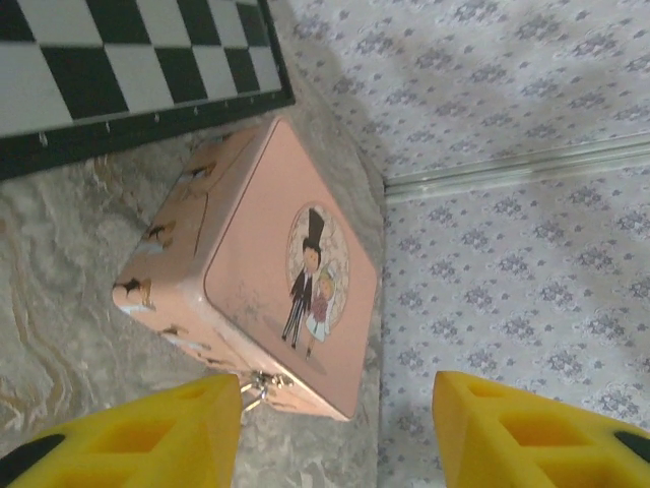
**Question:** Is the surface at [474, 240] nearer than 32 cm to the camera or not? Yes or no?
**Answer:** No

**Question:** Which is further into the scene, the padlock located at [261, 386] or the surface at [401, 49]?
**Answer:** surface at [401, 49]

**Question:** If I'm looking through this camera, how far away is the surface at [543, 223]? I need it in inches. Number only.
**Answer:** 29.0

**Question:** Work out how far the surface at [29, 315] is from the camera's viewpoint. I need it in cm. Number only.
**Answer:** 22.6

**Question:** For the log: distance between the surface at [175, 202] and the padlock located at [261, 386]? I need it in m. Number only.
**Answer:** 0.162

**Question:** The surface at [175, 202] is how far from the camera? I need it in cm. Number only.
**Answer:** 30.8

